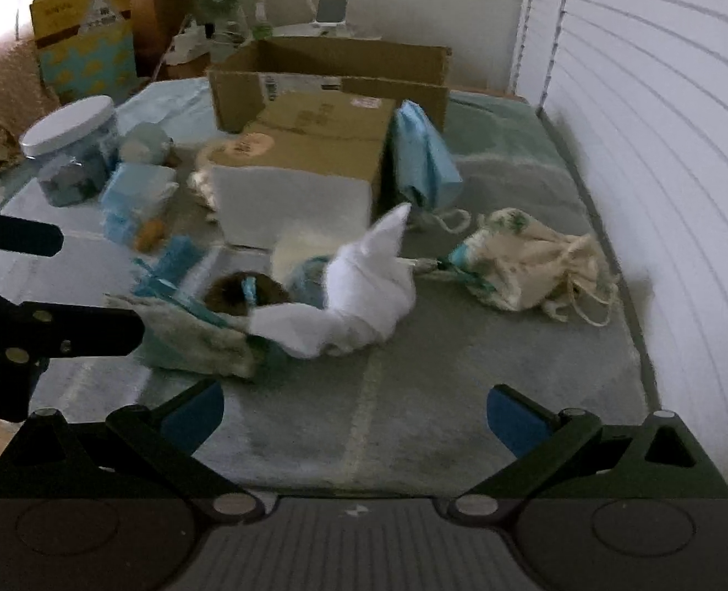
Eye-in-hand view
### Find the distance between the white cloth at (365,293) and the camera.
It's roughly 19.1 cm from the lens.

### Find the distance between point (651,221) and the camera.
It's roughly 22.9 cm from the lens.

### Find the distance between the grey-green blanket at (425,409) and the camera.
It's roughly 18.2 cm from the lens.

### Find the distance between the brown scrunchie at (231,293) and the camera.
It's roughly 20.7 cm from the lens.

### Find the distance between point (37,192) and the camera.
It's roughly 32.5 cm from the lens.

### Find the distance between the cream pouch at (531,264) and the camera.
It's roughly 21.0 cm from the lens.

